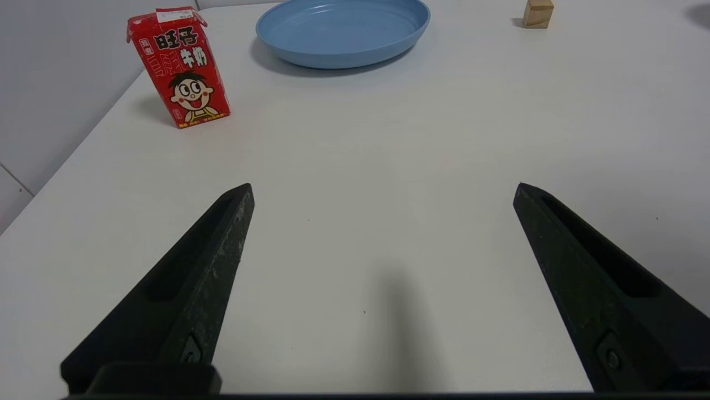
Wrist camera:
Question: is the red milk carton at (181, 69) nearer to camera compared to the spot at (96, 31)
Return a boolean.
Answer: True

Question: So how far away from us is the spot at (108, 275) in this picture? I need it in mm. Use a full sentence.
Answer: The range from the camera to the spot at (108, 275) is 215 millimeters.

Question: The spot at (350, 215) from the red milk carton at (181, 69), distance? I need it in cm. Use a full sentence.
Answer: Measured in 3D, the distance from the spot at (350, 215) to the red milk carton at (181, 69) is 18.7 centimeters.

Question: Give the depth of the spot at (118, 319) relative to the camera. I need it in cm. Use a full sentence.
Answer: Seen from the camera, the spot at (118, 319) lies at a depth of 6.9 centimeters.

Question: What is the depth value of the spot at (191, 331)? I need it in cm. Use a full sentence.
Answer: The distance between the lens and the spot at (191, 331) is 7.3 centimeters.

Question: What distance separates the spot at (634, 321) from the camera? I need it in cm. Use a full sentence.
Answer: From the viewpoint of this photo, the spot at (634, 321) is 7.0 centimeters away.

